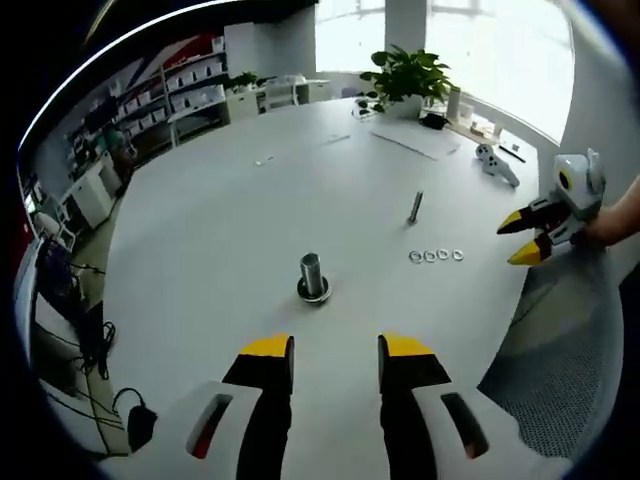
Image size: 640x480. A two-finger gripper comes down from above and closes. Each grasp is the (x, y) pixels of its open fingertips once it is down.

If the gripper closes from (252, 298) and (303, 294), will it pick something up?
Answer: No

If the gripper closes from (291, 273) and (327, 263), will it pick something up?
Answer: Yes

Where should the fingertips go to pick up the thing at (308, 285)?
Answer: [[292, 293], [331, 263]]

